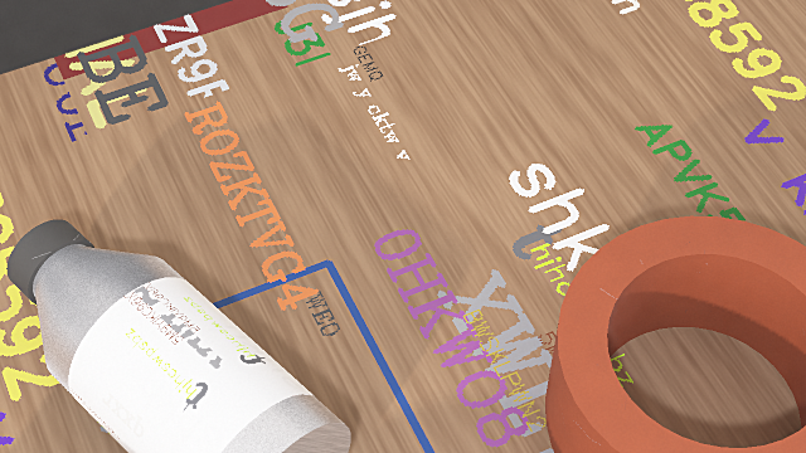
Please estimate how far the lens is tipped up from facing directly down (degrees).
Roughly 36 deg.

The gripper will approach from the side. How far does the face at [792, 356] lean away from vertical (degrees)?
Roughly 0 deg.

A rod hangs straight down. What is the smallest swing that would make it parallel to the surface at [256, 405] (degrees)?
Roughly 80 deg.

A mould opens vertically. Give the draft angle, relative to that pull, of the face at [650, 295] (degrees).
Roughly 0 deg.

